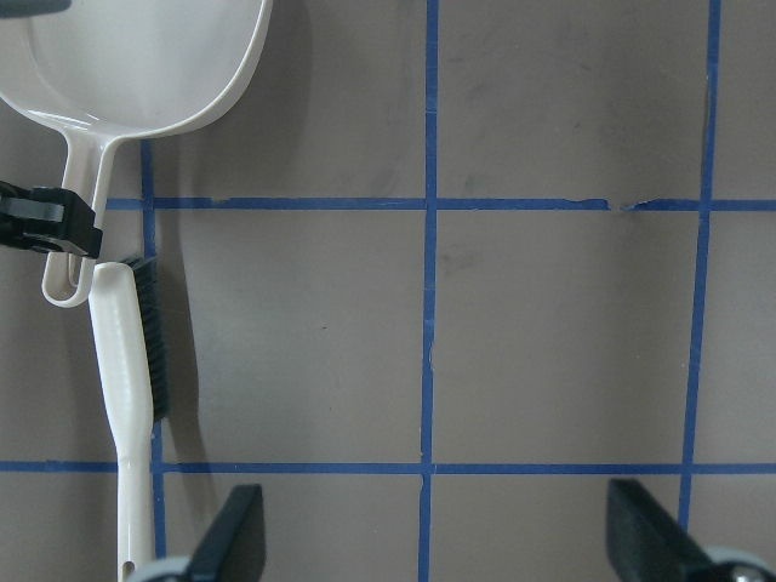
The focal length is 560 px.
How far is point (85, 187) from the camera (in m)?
0.41
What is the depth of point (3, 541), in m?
0.52
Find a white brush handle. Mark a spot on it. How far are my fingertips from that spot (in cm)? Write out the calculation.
Where the fingertips would meet: at (433, 497), depth ≈ 16.0 cm
White brush handle: at (117, 324), depth ≈ 44.1 cm
Forward = object depth - fingertip depth = 44.1 - 16.0 = 28.1 cm
Right of the fingertips ≈ -23.0 cm
Down from the fingertips ≈ -3.1 cm
Distance = √(forward² + right² + down²) = √(28.1² + (-23.0)² + (-3.1)²) = 36.4 cm
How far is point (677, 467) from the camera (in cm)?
50.8
